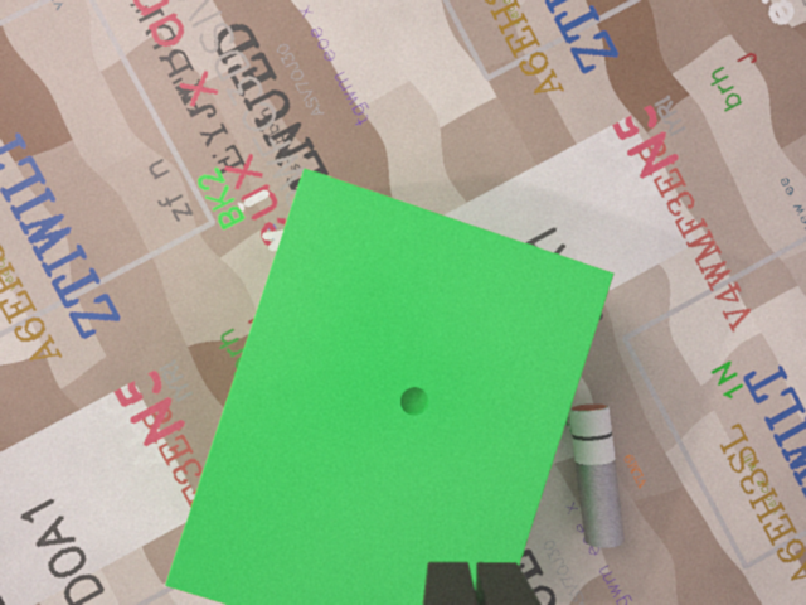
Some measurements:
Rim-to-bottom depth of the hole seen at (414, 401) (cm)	0.5 centimeters
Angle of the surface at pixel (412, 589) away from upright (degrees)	90 deg
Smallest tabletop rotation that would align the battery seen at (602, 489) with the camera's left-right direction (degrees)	83 deg
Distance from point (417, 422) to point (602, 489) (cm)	8.3 centimeters
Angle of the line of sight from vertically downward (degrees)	3 deg
